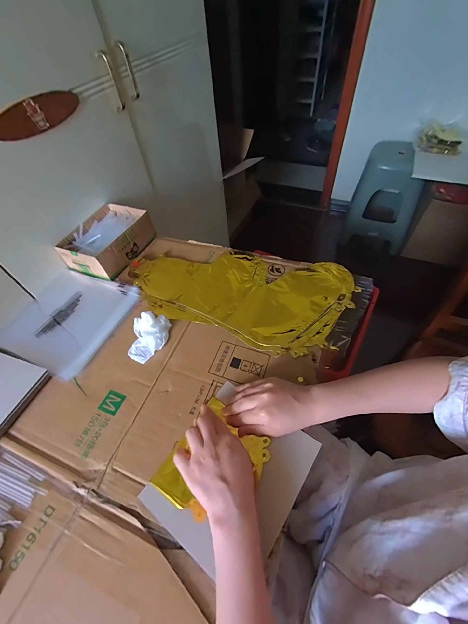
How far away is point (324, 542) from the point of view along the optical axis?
43.6cm

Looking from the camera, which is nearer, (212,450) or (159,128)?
(212,450)

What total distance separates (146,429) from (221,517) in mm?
167

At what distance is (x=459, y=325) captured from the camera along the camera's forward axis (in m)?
0.808

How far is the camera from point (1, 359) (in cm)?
47.1

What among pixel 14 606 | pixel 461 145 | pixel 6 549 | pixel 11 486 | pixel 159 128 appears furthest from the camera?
pixel 461 145

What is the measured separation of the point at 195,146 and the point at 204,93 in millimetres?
211

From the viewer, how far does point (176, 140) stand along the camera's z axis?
46.56 inches

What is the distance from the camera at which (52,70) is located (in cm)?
56.7

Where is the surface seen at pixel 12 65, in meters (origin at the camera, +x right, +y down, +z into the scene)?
(-0.460, -0.512, 0.544)

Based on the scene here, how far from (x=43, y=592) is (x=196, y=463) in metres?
0.214

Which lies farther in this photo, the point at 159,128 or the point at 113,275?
the point at 159,128

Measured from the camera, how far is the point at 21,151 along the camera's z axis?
578 millimetres

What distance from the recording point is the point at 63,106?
1.700 ft

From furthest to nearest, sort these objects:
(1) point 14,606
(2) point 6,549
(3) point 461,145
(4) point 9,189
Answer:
(3) point 461,145, (4) point 9,189, (2) point 6,549, (1) point 14,606

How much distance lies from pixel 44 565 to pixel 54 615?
0.050 m

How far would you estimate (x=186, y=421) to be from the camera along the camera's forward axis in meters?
0.397

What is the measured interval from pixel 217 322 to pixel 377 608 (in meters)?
0.403

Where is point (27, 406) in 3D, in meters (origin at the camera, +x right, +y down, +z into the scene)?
(-0.334, 0.154, 0.425)

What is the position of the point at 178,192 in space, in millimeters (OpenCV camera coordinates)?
(-282, -608, 1334)

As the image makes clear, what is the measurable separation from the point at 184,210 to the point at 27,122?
95.3 centimetres

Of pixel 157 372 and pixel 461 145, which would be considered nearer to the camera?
pixel 157 372

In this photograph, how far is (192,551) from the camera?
30.6 cm
